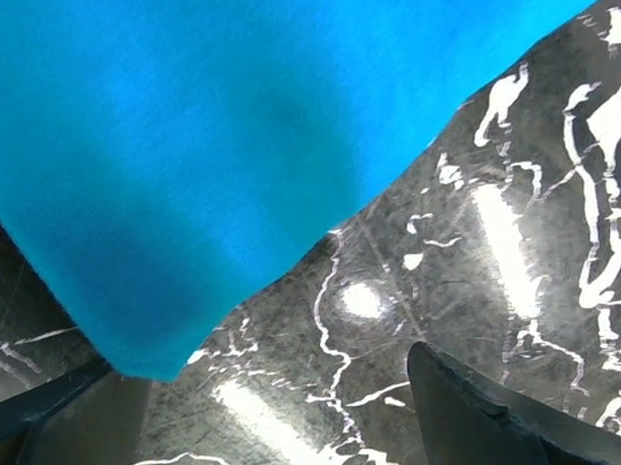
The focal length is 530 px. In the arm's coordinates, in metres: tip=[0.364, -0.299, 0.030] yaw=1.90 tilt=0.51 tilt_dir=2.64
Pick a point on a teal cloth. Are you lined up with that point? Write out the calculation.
Teal cloth: pixel (164, 124)
Spot straight below the gripper: (257, 323)
Offset right in the picture ≈ -0.027 m
Offset up in the picture ≈ 0.069 m
Picture right, in the arm's axes = (cos(yaw), sin(yaw)) = (cos(1.90), sin(1.90)) = (-0.323, 0.946)
Picture up, in the arm's axes = (-sin(yaw), cos(yaw)) = (-0.946, -0.323)
Move = offset right · picture right + offset up · picture up = -0.027 · (-0.323, 0.946) + 0.069 · (-0.946, -0.323) = (-0.057, -0.048) m
New position = tip + move = (0.364, -0.299) + (-0.057, -0.048) = (0.307, -0.347) m
Length of the move = √((-0.057)² + (-0.048)²) = 0.075 m
Lined up (within 0.02 m)? 0.075 ≥ 0.02, so no
